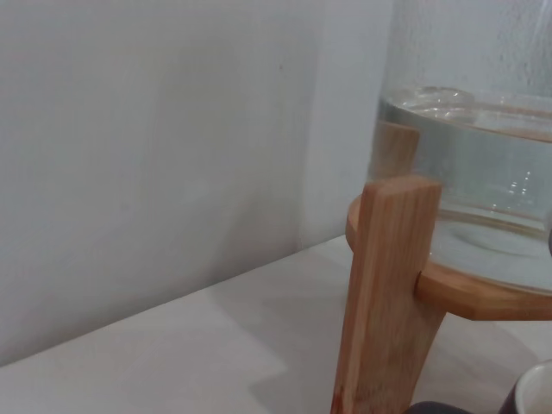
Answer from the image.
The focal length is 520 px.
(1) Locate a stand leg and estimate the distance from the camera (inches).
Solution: (384, 294), 8.7 inches
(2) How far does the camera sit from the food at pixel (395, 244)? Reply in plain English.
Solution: No food in view, so I can't say.
